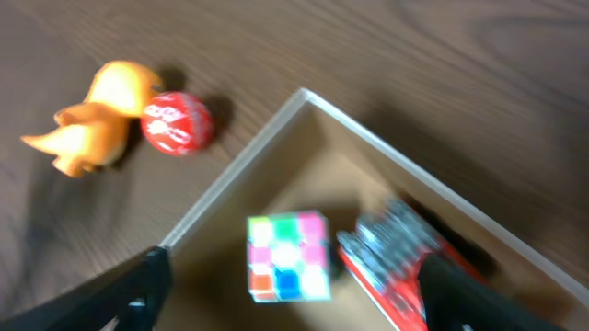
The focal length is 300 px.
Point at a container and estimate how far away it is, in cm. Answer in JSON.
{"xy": [235, 179], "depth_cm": 20.5}
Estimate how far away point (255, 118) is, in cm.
31.9
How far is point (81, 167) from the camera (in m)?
0.311
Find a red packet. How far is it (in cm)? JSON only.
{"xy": [405, 262], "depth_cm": 18.9}
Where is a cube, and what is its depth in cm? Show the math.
Pixel: (287, 256)
Endpoints: (246, 258), (328, 255)
Size in the image = √((328 - 246)² + (258 - 255)²) = 82 px
Actual size ≈ 6.0 cm
Depth = focal length × actual size / size in the image = 300 × 6.0 / 82 = 22.0 cm
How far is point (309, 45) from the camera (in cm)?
32.6
